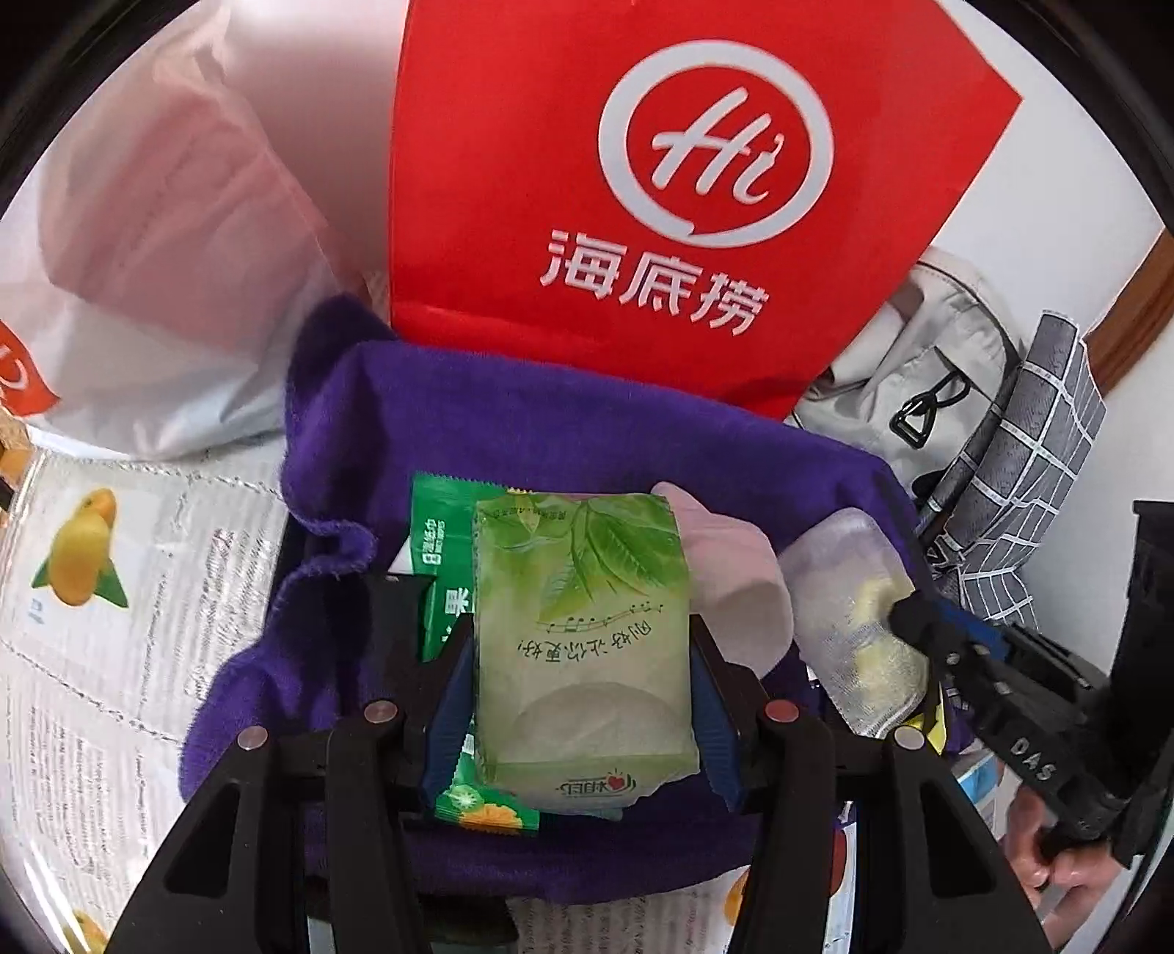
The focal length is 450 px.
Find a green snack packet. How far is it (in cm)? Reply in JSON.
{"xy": [585, 713], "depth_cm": 9.2}
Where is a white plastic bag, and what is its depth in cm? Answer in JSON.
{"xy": [230, 266], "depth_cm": 10.8}
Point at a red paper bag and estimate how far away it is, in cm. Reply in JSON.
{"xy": [679, 194], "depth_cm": 13.0}
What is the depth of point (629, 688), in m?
0.095
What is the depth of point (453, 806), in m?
0.127
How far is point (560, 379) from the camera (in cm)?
20.1
